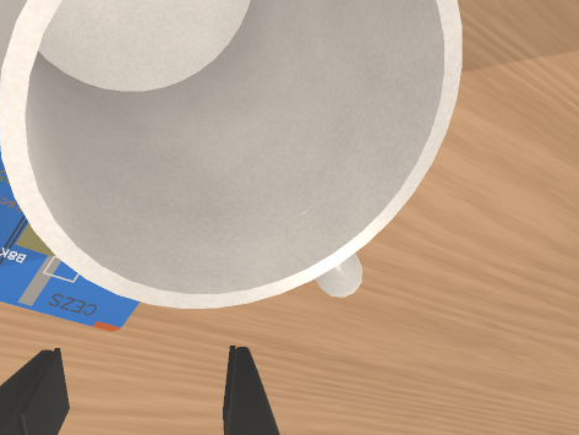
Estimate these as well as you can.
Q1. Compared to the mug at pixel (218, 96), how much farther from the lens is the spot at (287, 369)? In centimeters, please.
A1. 10 cm

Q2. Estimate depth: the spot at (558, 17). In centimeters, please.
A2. 21 cm

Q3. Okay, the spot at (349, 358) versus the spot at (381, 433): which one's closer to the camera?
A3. The spot at (349, 358)

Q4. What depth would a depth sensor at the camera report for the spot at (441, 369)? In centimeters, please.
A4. 30 cm

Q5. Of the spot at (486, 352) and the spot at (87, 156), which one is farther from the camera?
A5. The spot at (486, 352)

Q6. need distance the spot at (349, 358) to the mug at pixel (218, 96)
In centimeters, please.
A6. 15 cm

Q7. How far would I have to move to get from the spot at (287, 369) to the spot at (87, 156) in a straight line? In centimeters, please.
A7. 16 cm

